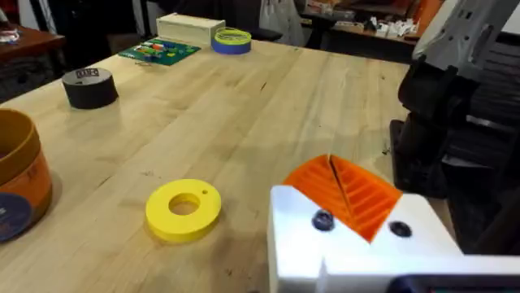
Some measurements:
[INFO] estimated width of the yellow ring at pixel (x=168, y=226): 8 cm
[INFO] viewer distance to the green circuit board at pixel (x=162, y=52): 82 cm
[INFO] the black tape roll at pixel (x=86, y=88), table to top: 5 cm
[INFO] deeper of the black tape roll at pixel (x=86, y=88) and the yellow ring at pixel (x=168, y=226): The black tape roll
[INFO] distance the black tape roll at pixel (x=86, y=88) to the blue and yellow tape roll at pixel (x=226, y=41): 43 cm
